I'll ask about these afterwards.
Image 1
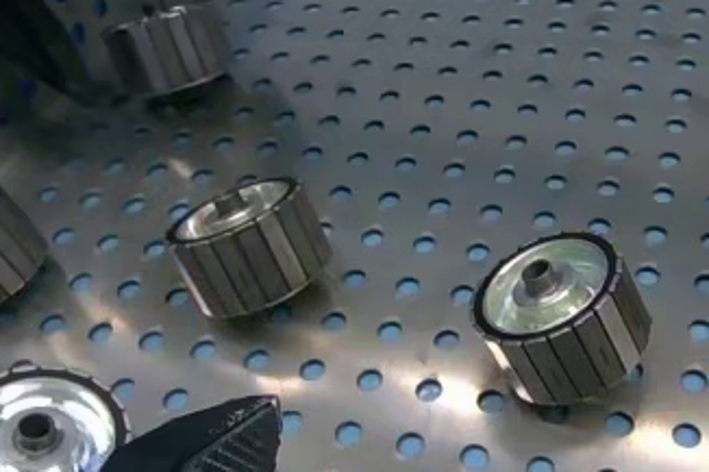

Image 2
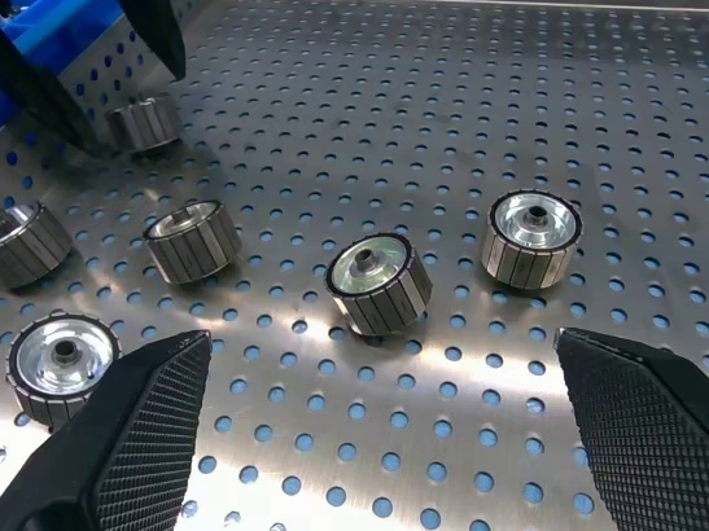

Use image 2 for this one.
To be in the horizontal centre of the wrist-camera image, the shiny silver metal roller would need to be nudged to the right.
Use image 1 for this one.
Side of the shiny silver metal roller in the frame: left.
